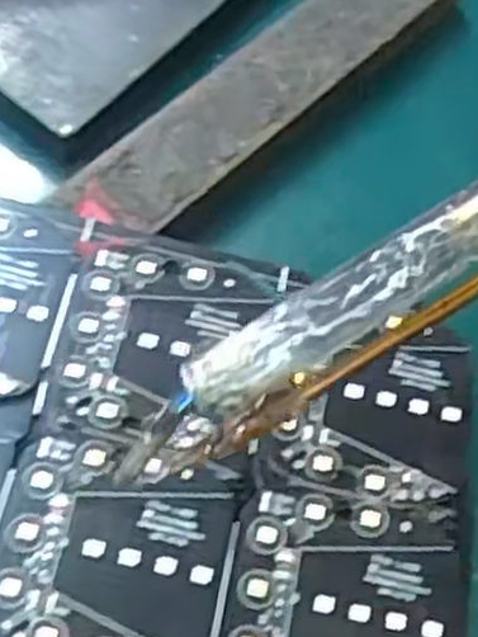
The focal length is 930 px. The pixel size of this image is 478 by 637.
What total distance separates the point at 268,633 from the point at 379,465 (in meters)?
0.05

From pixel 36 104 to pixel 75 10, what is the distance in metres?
0.04

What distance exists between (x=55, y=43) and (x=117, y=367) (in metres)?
0.13

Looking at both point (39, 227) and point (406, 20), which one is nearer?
point (39, 227)

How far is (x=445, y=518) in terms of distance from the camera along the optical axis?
0.755 ft

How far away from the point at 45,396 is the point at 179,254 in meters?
0.05

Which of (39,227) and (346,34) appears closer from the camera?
(39,227)

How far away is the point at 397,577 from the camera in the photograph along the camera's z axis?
22.0 cm

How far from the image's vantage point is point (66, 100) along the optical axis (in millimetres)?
298

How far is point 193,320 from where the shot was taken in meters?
0.24

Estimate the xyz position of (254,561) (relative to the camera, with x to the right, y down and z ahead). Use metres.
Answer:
(0.003, 0.056, 0.217)

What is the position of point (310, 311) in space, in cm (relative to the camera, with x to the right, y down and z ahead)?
(1.3, -0.1, 17.0)

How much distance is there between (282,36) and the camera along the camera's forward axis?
32.1cm

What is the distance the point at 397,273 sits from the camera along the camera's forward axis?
169 mm

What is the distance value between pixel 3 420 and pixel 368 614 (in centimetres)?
9.7

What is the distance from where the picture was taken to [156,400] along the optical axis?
23.1 centimetres

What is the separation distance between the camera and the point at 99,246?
0.810ft

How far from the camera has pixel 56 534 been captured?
211 millimetres

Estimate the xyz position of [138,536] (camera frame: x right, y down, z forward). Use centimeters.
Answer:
(-2.3, 5.0, 21.5)

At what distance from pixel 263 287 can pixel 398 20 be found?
0.449ft

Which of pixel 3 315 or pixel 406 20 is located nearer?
pixel 3 315
